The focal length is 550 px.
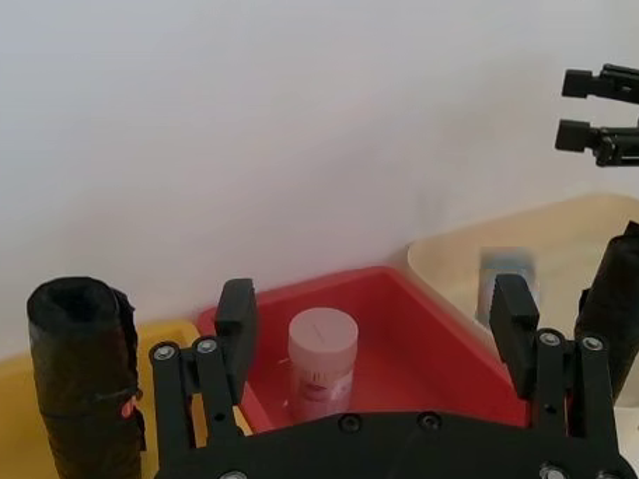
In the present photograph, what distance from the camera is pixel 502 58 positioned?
0.495 metres

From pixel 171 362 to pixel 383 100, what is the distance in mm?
337

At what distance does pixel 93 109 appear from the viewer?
324mm

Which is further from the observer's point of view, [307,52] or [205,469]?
[307,52]

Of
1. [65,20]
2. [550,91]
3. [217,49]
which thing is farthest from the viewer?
[550,91]

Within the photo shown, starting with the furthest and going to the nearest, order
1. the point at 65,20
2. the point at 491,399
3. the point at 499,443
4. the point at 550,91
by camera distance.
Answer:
the point at 550,91 → the point at 491,399 → the point at 65,20 → the point at 499,443

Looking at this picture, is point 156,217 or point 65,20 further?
point 156,217

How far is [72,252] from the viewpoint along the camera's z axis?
350 millimetres

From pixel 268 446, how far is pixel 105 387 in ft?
0.704

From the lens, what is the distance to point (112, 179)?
346 millimetres

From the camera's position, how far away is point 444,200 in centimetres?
53.5

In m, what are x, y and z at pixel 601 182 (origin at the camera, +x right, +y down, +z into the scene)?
(0.364, -0.073, 0.686)

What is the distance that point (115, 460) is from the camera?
323mm

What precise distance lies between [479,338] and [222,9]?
0.312 m

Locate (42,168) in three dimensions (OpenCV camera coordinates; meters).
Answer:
(-0.155, -0.040, 0.321)

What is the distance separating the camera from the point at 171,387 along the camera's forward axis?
144mm

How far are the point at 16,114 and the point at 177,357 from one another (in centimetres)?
22.0

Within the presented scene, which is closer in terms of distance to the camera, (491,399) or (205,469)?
(205,469)

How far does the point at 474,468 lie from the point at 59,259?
31.0 centimetres

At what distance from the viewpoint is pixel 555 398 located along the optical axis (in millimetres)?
134

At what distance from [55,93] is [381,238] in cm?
29.2

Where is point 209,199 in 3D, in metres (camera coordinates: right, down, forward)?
(-0.075, -0.027, 0.388)

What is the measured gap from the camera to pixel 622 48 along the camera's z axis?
58.1 cm
